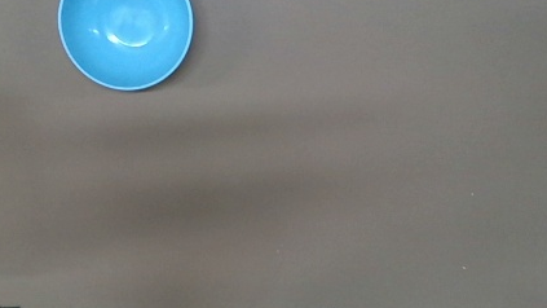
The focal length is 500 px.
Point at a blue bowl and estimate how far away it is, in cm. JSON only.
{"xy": [124, 8], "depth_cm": 53.3}
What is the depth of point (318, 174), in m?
0.59
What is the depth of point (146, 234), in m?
0.62
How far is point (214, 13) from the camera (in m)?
0.55
